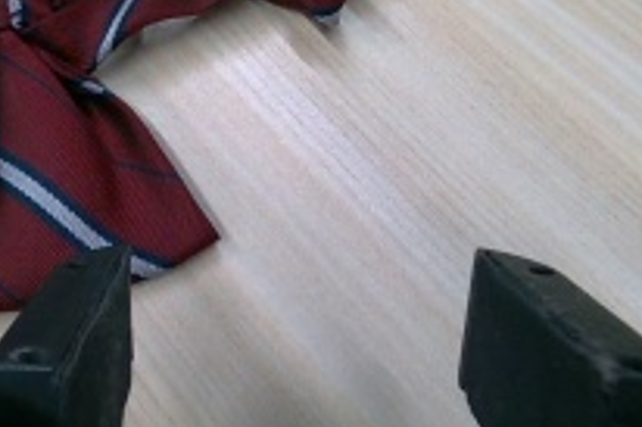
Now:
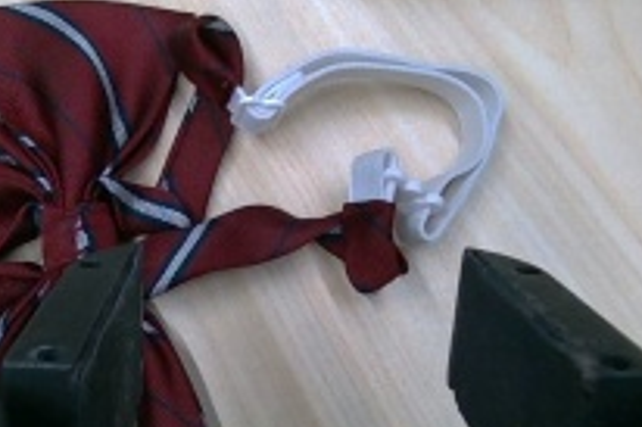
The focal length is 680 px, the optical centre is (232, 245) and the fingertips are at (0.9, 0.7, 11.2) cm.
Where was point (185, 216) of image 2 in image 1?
out of view
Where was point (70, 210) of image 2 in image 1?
out of view
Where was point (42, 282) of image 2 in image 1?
out of view
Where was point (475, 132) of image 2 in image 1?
out of view
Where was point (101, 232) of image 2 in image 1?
[34, 1]
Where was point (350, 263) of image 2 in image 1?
out of view
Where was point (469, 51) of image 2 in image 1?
out of view
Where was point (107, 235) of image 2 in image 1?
[40, 4]
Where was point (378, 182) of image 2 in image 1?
out of view
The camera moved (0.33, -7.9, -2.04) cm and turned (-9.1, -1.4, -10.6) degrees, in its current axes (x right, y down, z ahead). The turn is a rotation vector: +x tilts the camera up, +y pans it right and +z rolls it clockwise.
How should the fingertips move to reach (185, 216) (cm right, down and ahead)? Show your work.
In image 1: out of view, so can't triangulate
Depth ≈ 16.4 cm
Right of the camera = (x - centre x) × depth / focal length = (185 - 232) × 16.4 / 680 = -1.1 cm
Down from the camera = (y - centre y) × depth / focal length = (216 - 245) × 16.4 / 680 = -0.7 cm
From the fingertips = (right, down, depth) - fingertips = (-1.1, -0.7, 16.4) - (0.9, 0.7, 11.2) = (-2.0, -1.4, 5.2) cm
Would closing now pinch that exact spot? no
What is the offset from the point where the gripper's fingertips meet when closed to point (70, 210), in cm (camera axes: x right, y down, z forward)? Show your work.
In image 1: out of view, so can't triangulate
Depth ≈ 15.7 cm
Right of the camera = (x - centre x) × depth / focal length = (70 - 232) × 15.7 / 680 = -3.7 cm
Down from the camera = (y - centre y) × depth / focal length = (210 - 245) × 15.7 / 680 = -0.8 cm
From the fingertips = (right, down, depth) - fingertips = (-3.7, -0.8, 15.7) - (0.9, 0.7, 11.2) = (-4.6, -1.5, 4.5) cm
Would closing now pinch that exact spot? no
